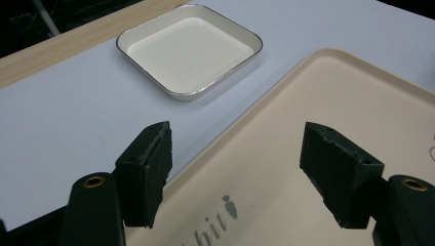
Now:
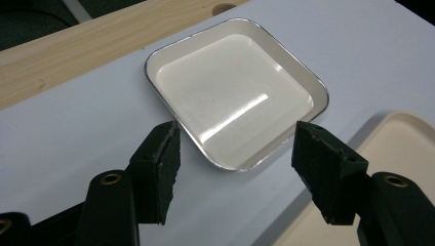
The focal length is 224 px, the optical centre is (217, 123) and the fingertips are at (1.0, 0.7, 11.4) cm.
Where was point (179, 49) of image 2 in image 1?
[145, 30]
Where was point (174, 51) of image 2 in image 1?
[141, 32]
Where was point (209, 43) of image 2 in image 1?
[169, 25]
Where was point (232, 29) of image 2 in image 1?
[185, 14]
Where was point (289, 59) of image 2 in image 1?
[231, 24]
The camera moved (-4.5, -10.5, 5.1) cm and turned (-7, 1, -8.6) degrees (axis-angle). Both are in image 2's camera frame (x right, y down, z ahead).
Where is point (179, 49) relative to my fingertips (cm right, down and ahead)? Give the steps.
Same point in image 1: (145, 30)
Lens distortion: small
Without the rotation = (145, 30) rotated by (7, -1, 8.6) degrees = (154, -16)
Disparity in y = -16 − 49 = -65 px
Pixels from centre = -16 − 123 = -139 px
Depth = (focal length × move down − pixels from centre × move ahead) / disparity = (224 × (-10.5) − (-139) × 5.1) / (-65) = (-2352 − (-708.9)) / (-65) = -1643.1 / (-65) = 25.3 cm
Right of the camera = (x − centre x) × depth / focal length = (179 − 217) × 25.3 / 224 = -4.3 cm
Down from the camera = (y − centre y) × depth / focal length = (49 − 123) × 25.3 / 224 = -8.4 cm
From the fingertips = (right, down, depth) − fingertips = (-4.3, -8.4, 25.3) − (1.0, 0.7, 11.4) = (-5.3, -9.1, 13.9) cm
Between the fingers? no
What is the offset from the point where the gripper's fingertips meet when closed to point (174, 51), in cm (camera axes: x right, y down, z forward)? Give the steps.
Same point in image 1: (141, 32)
Lens distortion: small
Without the rotation = (141, 32) rotated by (7, -1, 8.6) degrees = (149, -14)
Disparity in y = -14 − 51 = -65 px
Pixels from centre = -14 − 123 = -137 px
Depth = (focal length × move down − pixels from centre × move ahead) / disparity = (224 × (-10.5) − (-137) × 5.1) / (-65) = (-2352 − (-698.7)) / (-65) = -1653.3 / (-65) = 25.4 cm
Right of the camera = (x − centre x) × depth / focal length = (174 − 217) × 25.4 / 224 = -4.9 cm
Down from the camera = (y − centre y) × depth / focal length = (51 − 123) × 25.4 / 224 = -8.2 cm
From the fingertips = (right, down, depth) − fingertips = (-4.9, -8.2, 25.4) − (1.0, 0.7, 11.4) = (-5.9, -8.9, 14.0) cm
Between the fingers? no
